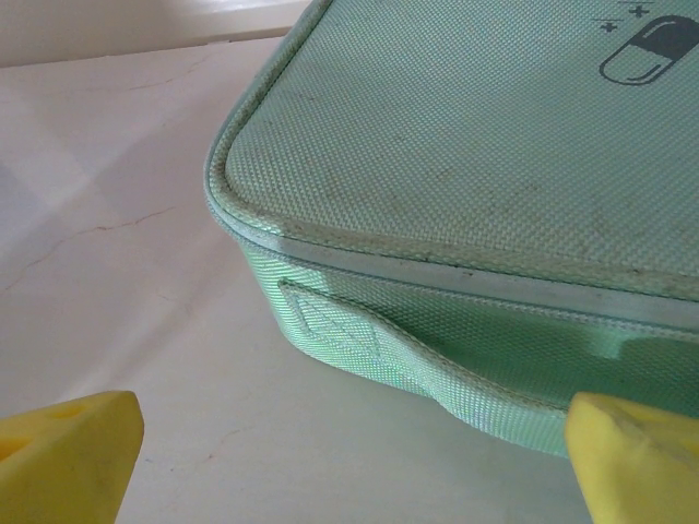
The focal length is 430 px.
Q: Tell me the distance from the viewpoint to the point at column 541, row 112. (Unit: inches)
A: Approximately 4.8 inches
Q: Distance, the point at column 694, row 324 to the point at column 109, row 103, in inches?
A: Approximately 15.8 inches
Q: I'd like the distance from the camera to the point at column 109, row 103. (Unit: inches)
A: Approximately 13.8 inches
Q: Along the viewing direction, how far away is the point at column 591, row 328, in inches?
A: Approximately 3.8 inches
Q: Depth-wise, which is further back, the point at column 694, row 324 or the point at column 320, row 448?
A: The point at column 320, row 448
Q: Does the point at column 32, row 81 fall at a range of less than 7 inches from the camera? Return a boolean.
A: False
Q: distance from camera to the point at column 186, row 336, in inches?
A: Approximately 7.7 inches
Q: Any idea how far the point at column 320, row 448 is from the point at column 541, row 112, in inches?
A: Approximately 5.2 inches
